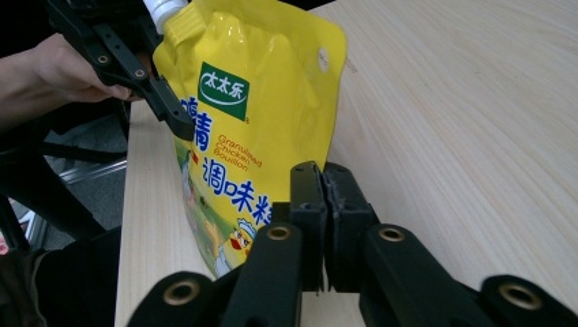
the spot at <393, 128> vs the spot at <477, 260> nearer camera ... The spot at <477, 260>.
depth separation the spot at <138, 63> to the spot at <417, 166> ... 73 millimeters.
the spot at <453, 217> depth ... 231 millimeters.
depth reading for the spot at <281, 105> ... 122 millimeters.
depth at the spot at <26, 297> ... 337 millimeters.
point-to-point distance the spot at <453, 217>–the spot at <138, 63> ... 253 millimeters.
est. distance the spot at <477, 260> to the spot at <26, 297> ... 461 millimeters.
